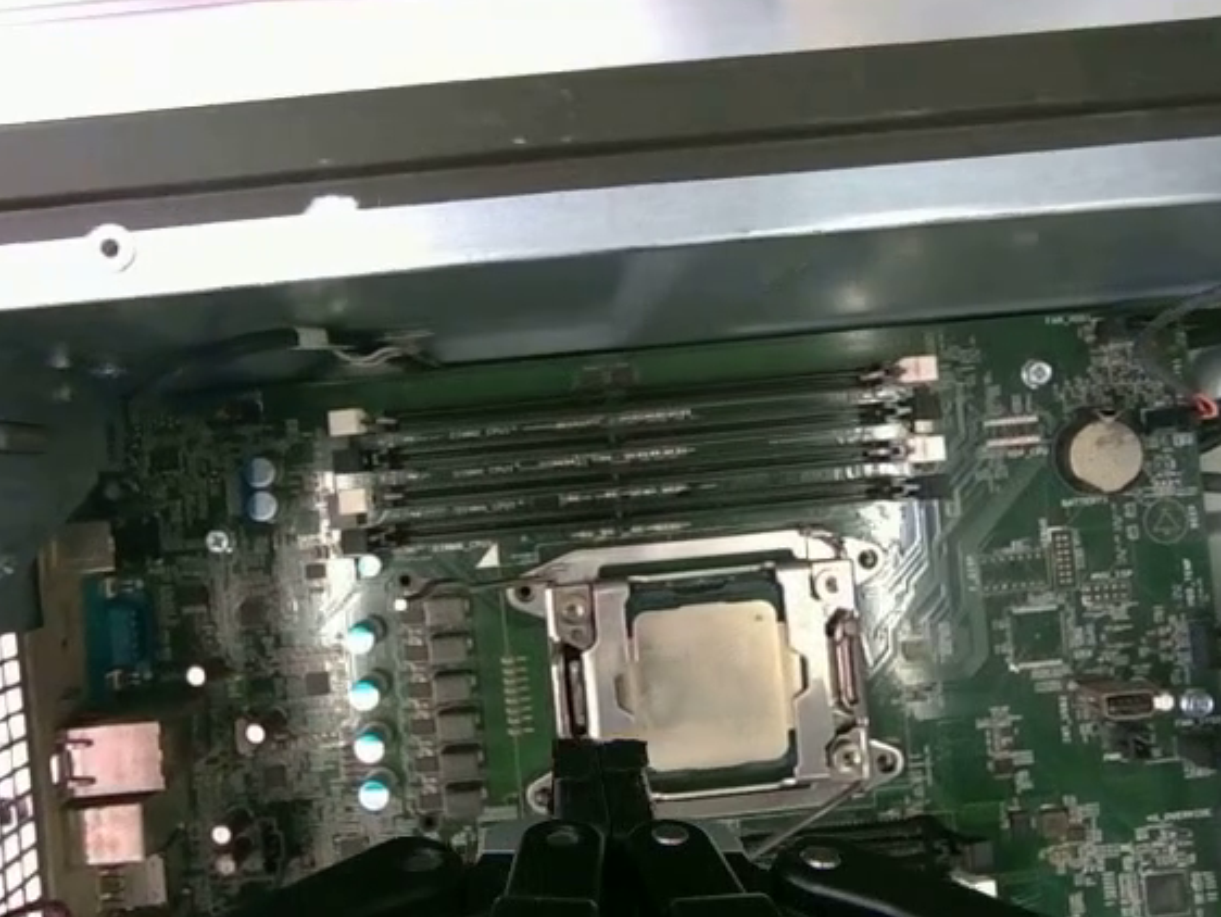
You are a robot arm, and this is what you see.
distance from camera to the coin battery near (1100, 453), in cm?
Around 23.1cm

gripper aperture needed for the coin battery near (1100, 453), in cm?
Around 2.3cm

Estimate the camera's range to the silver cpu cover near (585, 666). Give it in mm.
Around 228mm

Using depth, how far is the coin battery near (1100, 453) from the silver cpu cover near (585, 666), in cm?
Around 15.0cm

